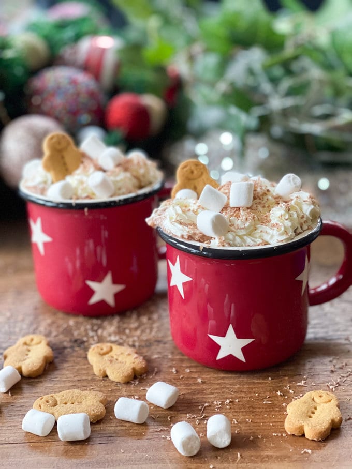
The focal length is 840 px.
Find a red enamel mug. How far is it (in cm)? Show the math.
Pixel: (94, 252)
Edge pixels: (32, 243), (156, 260)
Size in the image = √((156 − 32)² + (260 − 243)²) = 125 px
Real size ≈ 7.7 cm
Distance from the camera = focal length × real size / size in the image = 840 × 7.7 / 125 = 51.7 cm
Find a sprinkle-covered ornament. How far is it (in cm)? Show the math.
Pixel: (66, 97)
Edge pixels: (27, 81), (103, 111)
Size in the image = √((103 − 27)² + (111 − 81)²) = 82 px
Real size ≈ 6.7 cm
Distance from the camera = focal length × real size / size in the image = 840 × 6.7 / 82 = 68.6 cm
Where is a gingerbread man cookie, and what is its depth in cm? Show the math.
Pixel: (73, 404)
Edge pixels: (34, 403), (105, 404)
Size in the image = √((105 − 34)² + (404 − 403)²) = 71 px
Real size ≈ 3.7 cm
Distance from the camera = focal length × real size / size in the image = 840 × 3.7 / 71 = 43.8 cm
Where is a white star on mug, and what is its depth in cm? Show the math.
Pixel: (231, 344)
Edge pixels: (208, 335), (242, 348)
Size in the image = √((242 − 208)² + (348 − 335)²) = 36 px
Real size ≈ 2.0 cm
Distance from the camera = focal length × real size / size in the image = 840 × 2.0 / 36 = 46.7 cm
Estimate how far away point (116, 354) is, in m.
0.483
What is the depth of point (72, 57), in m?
0.736
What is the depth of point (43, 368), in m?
0.474
